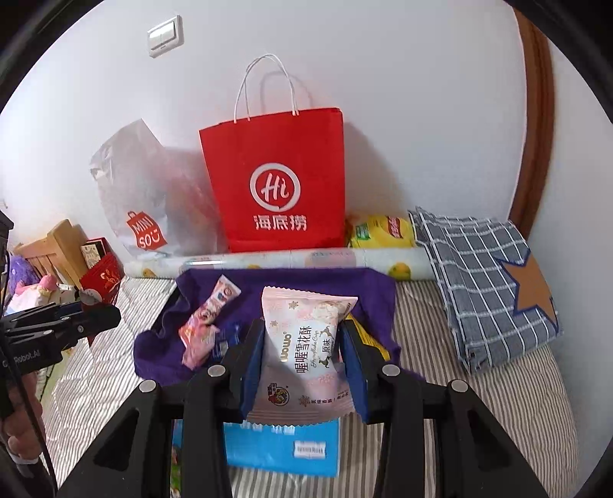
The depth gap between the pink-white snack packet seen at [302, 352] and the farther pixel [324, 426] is sixty-five millimetres.
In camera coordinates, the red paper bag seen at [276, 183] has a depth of three hundred sixty-one millimetres.
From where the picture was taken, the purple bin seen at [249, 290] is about three hundred ninety-one millimetres away.
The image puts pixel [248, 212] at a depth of four hundred four millimetres.
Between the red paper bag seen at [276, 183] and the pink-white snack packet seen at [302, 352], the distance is three hundred twelve millimetres.
